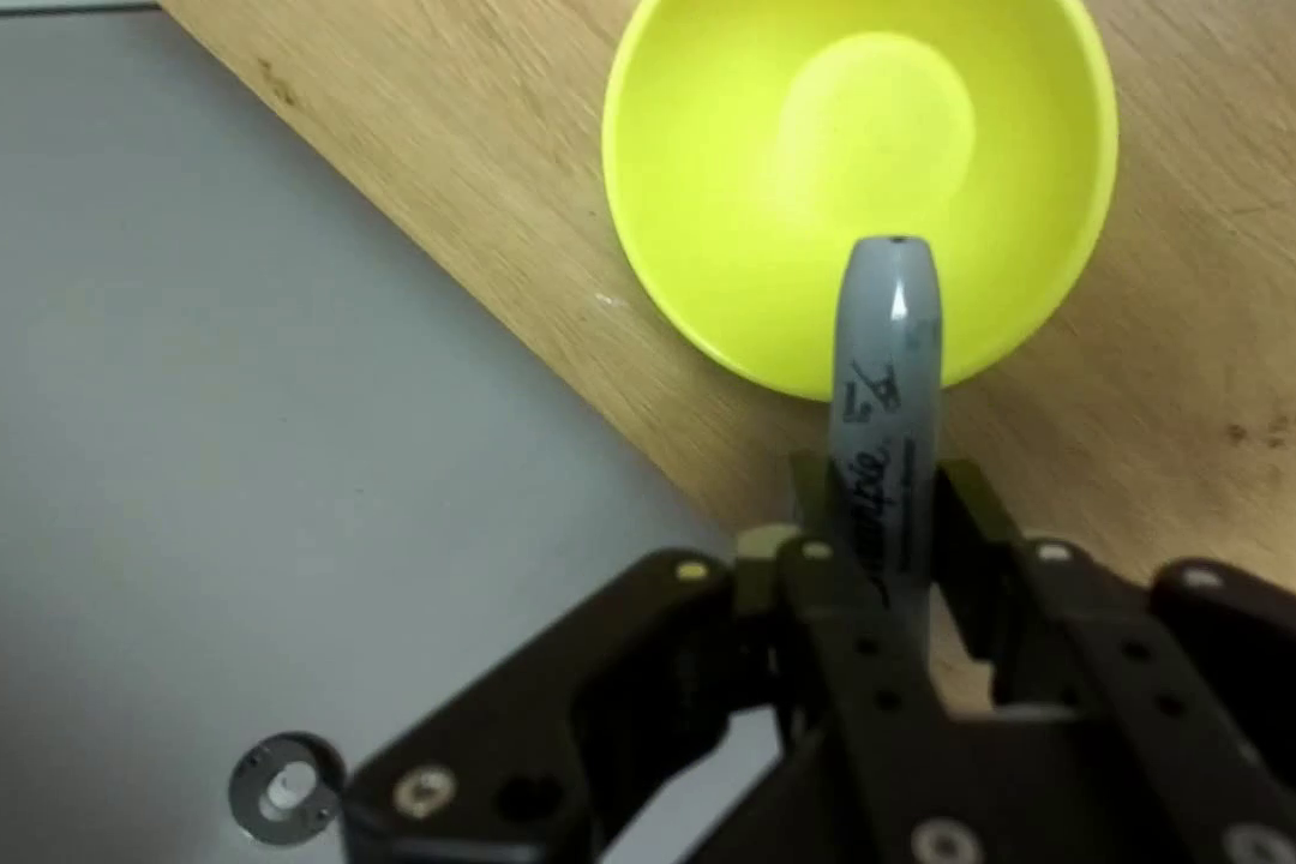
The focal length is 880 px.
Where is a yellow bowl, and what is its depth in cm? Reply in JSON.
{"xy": [825, 121], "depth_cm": 35.3}
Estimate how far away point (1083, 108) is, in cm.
26.9
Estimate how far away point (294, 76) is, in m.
0.427
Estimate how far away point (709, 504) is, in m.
0.454
